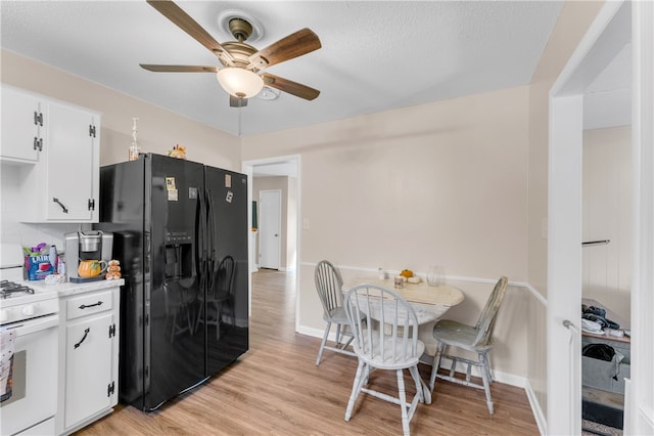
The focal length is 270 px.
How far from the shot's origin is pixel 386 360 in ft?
5.97

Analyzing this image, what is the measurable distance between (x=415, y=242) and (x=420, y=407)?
4.61ft

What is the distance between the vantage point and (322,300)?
2.74m

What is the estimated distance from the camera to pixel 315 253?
337 cm

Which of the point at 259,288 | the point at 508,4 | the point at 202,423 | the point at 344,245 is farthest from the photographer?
the point at 259,288

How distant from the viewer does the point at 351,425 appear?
186 cm

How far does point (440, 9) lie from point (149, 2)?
147cm

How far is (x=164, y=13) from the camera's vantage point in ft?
3.67

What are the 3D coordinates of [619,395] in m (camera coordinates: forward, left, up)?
(1.85, -2.00, -1.21)

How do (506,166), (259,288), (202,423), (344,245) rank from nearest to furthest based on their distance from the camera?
(202,423), (506,166), (344,245), (259,288)

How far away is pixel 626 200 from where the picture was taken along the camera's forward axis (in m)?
2.62

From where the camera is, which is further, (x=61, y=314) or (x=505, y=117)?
(x=505, y=117)

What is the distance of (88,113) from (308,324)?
296 centimetres

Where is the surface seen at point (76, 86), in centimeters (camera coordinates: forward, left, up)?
(227, 209, 110)

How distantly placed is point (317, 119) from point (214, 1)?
1802mm

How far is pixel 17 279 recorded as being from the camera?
187cm

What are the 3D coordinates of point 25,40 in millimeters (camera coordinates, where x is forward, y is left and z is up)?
(1834, 2041, 1198)

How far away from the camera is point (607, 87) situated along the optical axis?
6.72ft

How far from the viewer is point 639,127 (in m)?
0.73

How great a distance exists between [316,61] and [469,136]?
1561 mm

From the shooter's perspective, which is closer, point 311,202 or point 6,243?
point 6,243

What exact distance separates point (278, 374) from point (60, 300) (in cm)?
172
